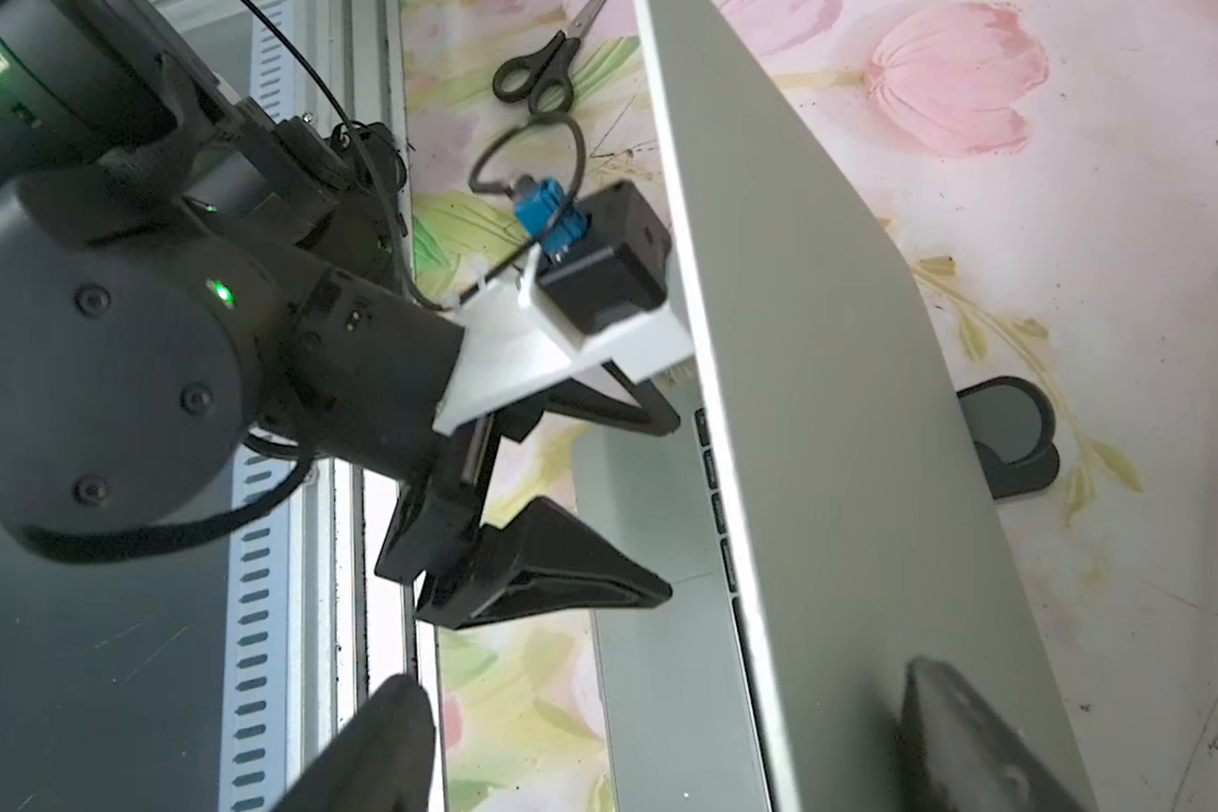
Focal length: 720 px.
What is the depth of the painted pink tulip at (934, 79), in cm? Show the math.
Physical size ≈ 10.8 cm
Edges: (864, 79), (1045, 79)
Size in pixels = 1045 - 864 = 181 px
Depth = focal length * physical size / size in pixels = 720 * 10.8 / 181 = 43.0 cm
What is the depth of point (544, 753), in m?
0.370
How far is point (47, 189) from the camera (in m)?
0.157
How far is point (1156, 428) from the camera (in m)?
0.368
